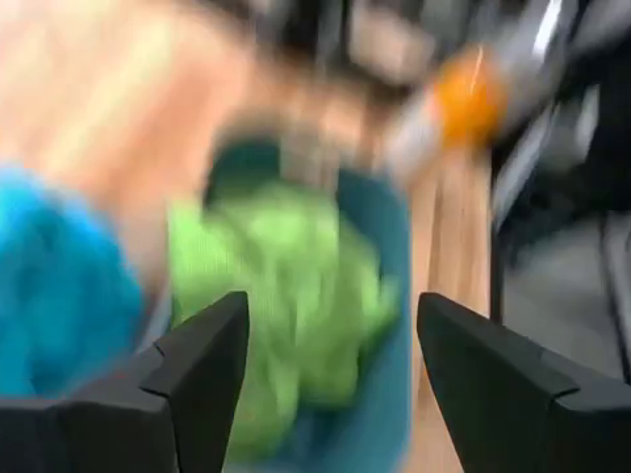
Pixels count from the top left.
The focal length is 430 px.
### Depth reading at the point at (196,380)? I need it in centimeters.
approximately 6.6 cm

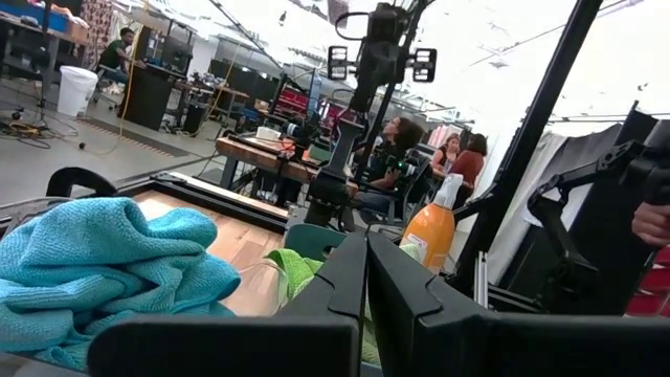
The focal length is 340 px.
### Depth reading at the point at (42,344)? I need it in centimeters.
approximately 19.6 cm

